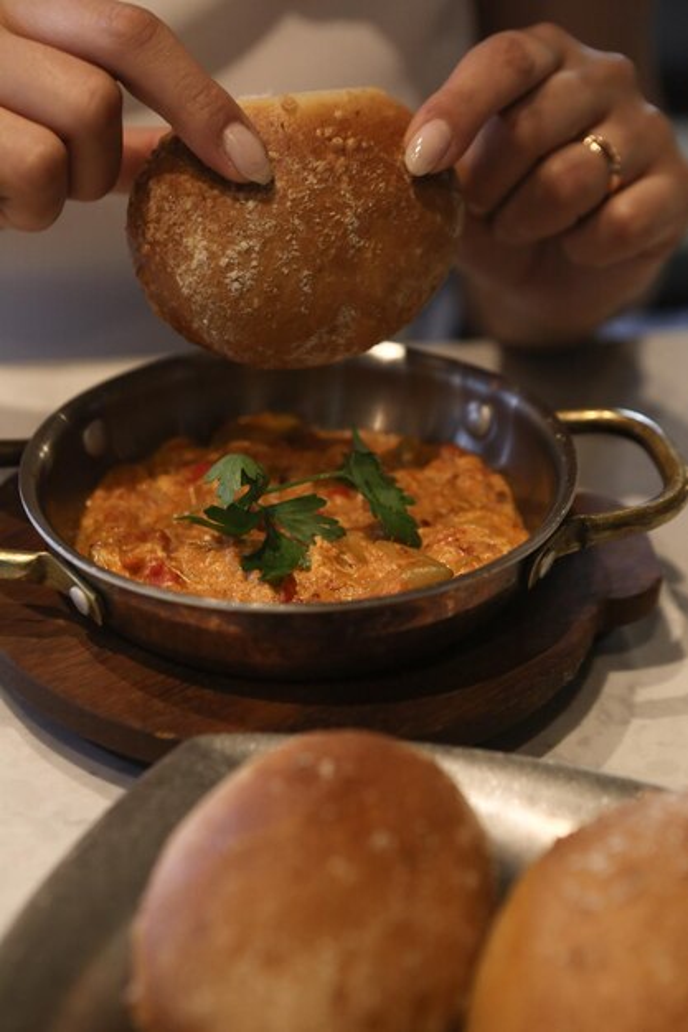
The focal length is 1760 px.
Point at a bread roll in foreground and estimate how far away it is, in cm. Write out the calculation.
Position in the image: (317, 897)
Edge pixels: (136, 970), (479, 831)
Span in pixels = √((479 - 136)² + (970 - 831)²) = 370 px
Actual span ≈ 7.9 cm
Depth = focal length · actual span / span in pixels = 1760 · 7.9 / 370 = 37.6 cm
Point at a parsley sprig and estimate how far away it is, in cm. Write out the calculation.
Position in the image: (299, 510)
Edge pixels: (180, 518), (413, 500)
Span in pixels = √((413 - 180)² + (518 - 500)²) = 234 px
Actual span ≈ 7.2 cm
Depth = focal length · actual span / span in pixels = 1760 · 7.2 / 234 = 54.2 cm
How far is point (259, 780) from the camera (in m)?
0.387
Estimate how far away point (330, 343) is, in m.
0.551
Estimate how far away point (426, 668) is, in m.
0.515
